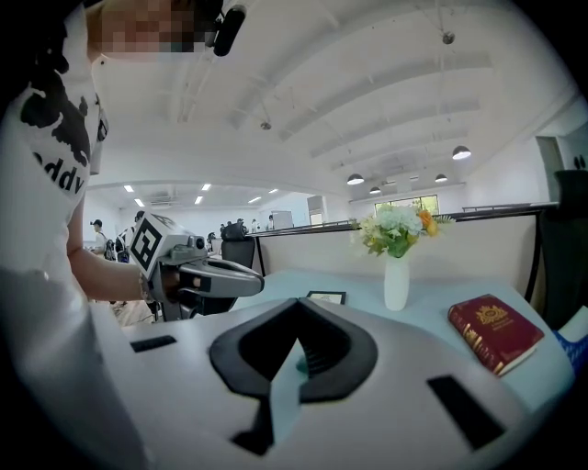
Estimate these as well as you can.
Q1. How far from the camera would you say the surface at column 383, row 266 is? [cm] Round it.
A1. About 59 centimetres from the camera.

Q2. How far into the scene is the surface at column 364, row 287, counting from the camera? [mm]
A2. Roughly 532 millimetres from the viewpoint.

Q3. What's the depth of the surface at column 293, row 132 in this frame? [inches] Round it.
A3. Its depth is about 125 inches.

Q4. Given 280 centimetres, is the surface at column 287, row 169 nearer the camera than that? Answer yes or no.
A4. no

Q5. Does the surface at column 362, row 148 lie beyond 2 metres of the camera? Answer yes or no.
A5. yes

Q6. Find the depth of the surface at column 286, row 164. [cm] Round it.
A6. 397 centimetres, roughly.

